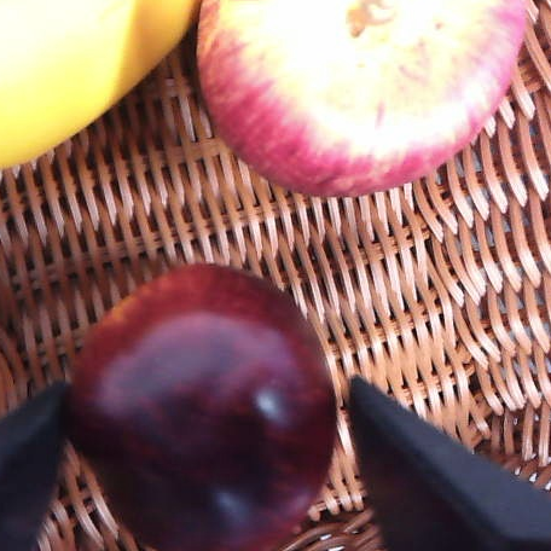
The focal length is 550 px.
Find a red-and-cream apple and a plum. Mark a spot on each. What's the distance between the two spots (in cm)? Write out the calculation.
Red-and-cream apple: pixel (364, 73), depth: about 10.7 cm
Plum: pixel (203, 412), depth: about 10.0 cm
Difference in the image plane: about 7.2 cm
Depth difference = 10.7 - 10.0 = 0.7 cm
Straight-line distance = sqrt(difference in the image plane^2 + depth difference^2) = sqrt(7.2^2 + 0.7^2) = 7.2 cm
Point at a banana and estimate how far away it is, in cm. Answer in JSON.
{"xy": [9, 69], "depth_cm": 10.8}
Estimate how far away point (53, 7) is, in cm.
11.5
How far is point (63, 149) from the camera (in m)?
0.162
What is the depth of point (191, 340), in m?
0.103
